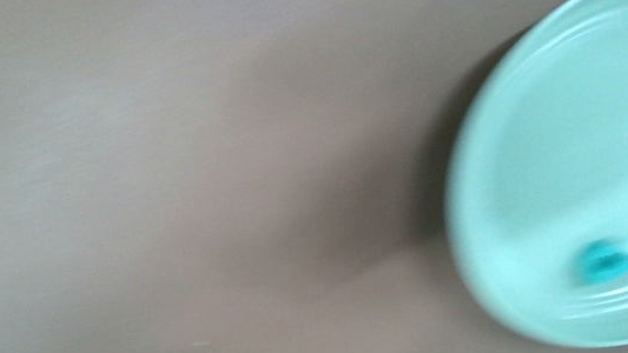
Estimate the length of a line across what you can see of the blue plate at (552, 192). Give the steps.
Physical size ≈ 17.4 cm
Edges: (550, 14), (550, 341)
Size in the image = 341 - 14 = 327 px
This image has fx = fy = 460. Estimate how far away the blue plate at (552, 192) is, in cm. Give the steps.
Depth = focal length × physical size / size in the image = 460 × 17.4 / 327 = 24.5 cm
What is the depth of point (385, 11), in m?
0.225
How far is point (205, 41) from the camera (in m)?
0.227
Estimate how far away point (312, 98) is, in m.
0.237
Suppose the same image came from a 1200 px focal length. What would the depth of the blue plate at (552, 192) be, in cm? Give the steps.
Depth = focal length × physical size / size in the image = 1200 × 17.4 / 327 = 63.9 cm
